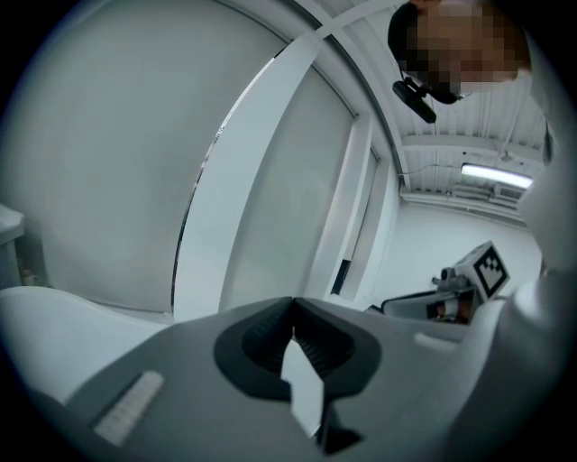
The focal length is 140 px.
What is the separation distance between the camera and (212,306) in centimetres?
54.2

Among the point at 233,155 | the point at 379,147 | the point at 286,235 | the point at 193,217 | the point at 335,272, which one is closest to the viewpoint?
the point at 193,217

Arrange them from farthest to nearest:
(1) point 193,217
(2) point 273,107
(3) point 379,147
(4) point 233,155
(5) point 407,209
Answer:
(5) point 407,209
(3) point 379,147
(2) point 273,107
(4) point 233,155
(1) point 193,217

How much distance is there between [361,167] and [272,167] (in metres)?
0.89

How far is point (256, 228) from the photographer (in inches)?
31.95

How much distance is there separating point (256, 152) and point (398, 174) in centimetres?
292.5

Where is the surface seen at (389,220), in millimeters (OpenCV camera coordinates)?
(1733, -176, 2101)

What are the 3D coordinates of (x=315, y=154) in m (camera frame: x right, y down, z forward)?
(0.192, -0.607, 0.997)

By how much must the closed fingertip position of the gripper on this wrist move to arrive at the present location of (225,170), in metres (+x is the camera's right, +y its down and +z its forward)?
(-0.267, -0.291, 0.375)

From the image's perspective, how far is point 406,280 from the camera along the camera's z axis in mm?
2331

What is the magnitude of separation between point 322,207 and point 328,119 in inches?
32.66

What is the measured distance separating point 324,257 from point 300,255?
0.24m

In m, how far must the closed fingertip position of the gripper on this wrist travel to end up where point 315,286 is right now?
1.18

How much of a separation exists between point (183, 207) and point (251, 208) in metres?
0.36

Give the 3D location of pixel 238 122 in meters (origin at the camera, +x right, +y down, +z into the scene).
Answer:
(-0.221, -0.457, 0.462)

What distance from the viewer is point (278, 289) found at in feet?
3.35

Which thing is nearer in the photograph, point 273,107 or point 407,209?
point 273,107

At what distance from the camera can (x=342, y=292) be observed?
1826 millimetres

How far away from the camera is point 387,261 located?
2706 millimetres

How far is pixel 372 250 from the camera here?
1732 mm

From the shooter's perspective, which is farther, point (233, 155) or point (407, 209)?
point (407, 209)

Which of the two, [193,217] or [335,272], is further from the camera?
[335,272]

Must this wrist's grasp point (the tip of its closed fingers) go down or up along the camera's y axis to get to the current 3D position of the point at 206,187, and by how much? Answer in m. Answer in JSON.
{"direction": "up", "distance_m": 0.217}

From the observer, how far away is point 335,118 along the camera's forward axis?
3.531 feet

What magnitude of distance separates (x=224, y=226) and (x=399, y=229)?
3553mm

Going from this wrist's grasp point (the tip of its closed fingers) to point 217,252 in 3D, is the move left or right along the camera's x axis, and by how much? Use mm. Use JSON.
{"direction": "left", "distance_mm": 316}

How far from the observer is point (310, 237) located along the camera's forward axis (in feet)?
3.76
